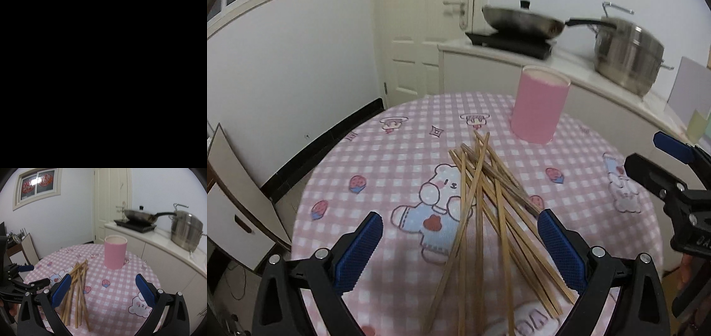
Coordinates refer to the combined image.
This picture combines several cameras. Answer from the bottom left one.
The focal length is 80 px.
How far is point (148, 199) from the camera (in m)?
0.646
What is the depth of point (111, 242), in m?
0.310
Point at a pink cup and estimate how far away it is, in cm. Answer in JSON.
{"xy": [115, 252], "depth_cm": 26.1}
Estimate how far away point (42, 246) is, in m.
1.281
